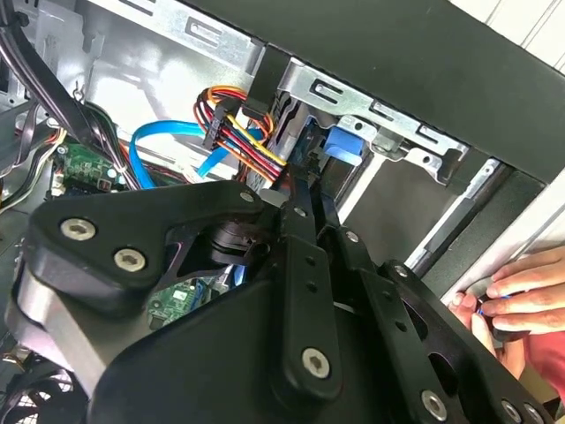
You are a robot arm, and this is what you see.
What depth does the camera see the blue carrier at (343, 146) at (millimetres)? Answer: Around 150mm.
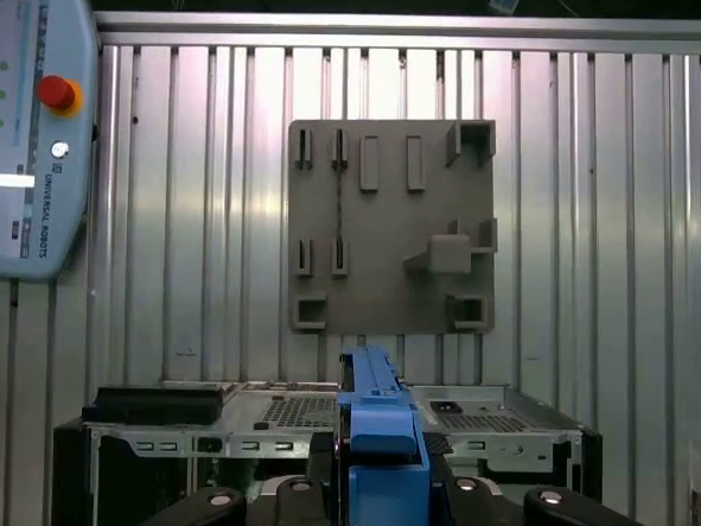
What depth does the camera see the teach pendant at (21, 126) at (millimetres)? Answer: Around 454mm.
